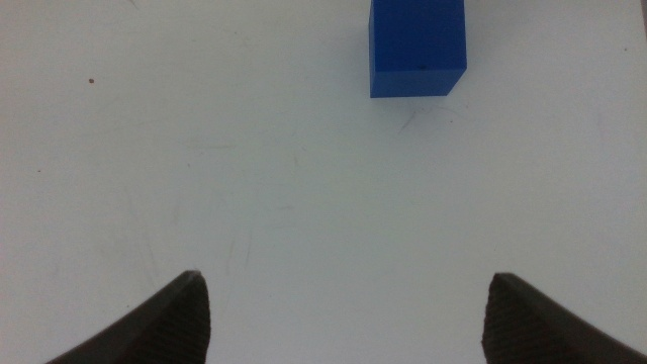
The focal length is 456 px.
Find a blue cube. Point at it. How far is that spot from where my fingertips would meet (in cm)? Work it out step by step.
Where the fingertips would meet: pixel (345, 307), depth ≈ 11.9 cm
Blue cube: pixel (419, 46), depth ≈ 24.9 cm
Forward = object depth - fingertip depth = 24.9 - 11.9 = 13.0 cm
Right of the fingertips ≈ 4.8 cm
Down from the fingertips ≈ -10.7 cm
Distance = sqrt(forward^2 + right^2 + down^2) = sqrt(13.0^2 + 4.8^2 + (-10.7)^2) = 17.5 cm
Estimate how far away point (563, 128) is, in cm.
29.0
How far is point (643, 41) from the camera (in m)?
0.295
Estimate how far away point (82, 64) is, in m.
0.315
